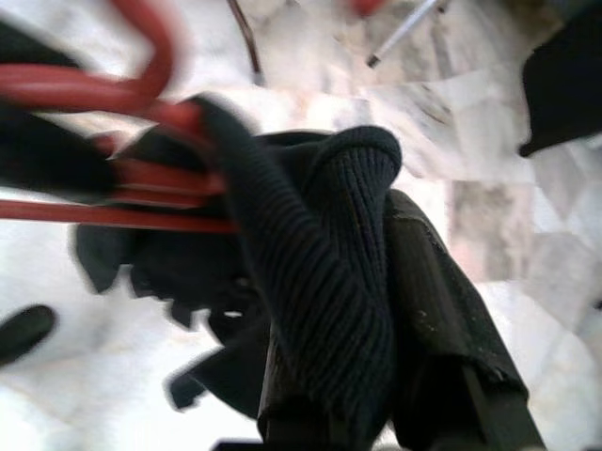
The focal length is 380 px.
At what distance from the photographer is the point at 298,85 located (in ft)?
3.077

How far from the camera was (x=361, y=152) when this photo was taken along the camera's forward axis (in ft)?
0.219

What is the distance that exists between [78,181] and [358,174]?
0.064 meters

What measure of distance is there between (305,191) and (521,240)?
3.871 feet

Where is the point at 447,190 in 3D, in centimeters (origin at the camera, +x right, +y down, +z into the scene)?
(39.6, -7.9, 101.8)

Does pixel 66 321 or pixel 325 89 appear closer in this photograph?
pixel 66 321

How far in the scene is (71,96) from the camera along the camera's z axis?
0.239 feet

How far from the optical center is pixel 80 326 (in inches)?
26.27

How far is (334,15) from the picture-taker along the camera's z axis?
3.381ft

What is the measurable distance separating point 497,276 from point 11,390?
107.6cm

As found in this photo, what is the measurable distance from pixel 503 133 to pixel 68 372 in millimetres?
1252

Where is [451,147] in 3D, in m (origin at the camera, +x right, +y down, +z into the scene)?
(0.425, -0.201, 1.059)

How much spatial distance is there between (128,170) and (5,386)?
739 mm

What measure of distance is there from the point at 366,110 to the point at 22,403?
0.940 metres

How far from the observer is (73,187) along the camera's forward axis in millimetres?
85

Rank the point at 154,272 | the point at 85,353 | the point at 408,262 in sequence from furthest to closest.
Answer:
the point at 85,353 → the point at 154,272 → the point at 408,262

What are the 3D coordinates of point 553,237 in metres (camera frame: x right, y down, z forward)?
(0.749, 0.053, 1.110)

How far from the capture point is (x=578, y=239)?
45.05 inches

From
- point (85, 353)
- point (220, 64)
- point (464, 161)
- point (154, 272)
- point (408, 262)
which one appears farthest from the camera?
point (464, 161)

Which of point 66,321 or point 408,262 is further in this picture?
point 66,321

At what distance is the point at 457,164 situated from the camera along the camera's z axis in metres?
1.052

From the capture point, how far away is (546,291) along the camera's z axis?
1.047m

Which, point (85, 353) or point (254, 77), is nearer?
point (85, 353)
